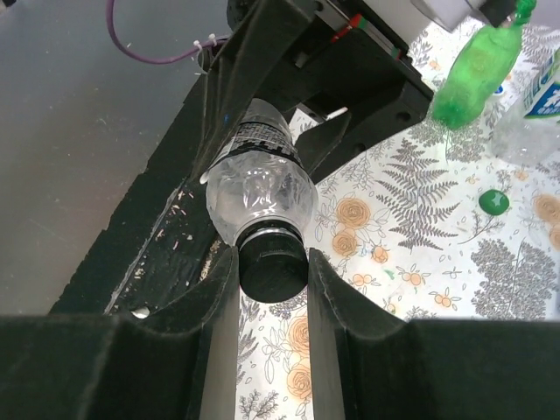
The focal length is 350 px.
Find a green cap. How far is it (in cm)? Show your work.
Position in the image: (494, 203)
Edges: (485, 211), (503, 193)
Size in pixels = sqrt((503 - 485)^2 + (211 - 193)^2) = 25 px
Actual size ≈ 2.9 cm
Distance from the camera = focal length * actual size / size in pixels = 350 * 2.9 / 25 = 40.6 cm
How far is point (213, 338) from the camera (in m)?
0.068
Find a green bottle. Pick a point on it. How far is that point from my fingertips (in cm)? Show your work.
Where the fingertips would meet: at (277, 258), depth ≈ 14.9 cm
Green bottle: at (486, 59), depth ≈ 36.9 cm
Ahead = object depth - fingertip depth = 36.9 - 14.9 = 22.0 cm
Right of the fingertips ≈ 22.6 cm
Down from the fingertips ≈ -18.7 cm
Distance = sqrt(ahead^2 + right^2 + down^2) = sqrt(22.0^2 + 22.6^2 + (-18.7)^2) = 36.7 cm
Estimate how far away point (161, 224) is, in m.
0.388
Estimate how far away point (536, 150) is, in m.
0.409
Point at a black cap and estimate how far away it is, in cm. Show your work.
Position in the image: (273, 258)
Edges: (271, 232), (275, 302)
Size in pixels = sqrt((275 - 271)^2 + (302 - 232)^2) = 70 px
Actual size ≈ 2.9 cm
Distance from the camera = focal length * actual size / size in pixels = 350 * 2.9 / 70 = 14.5 cm
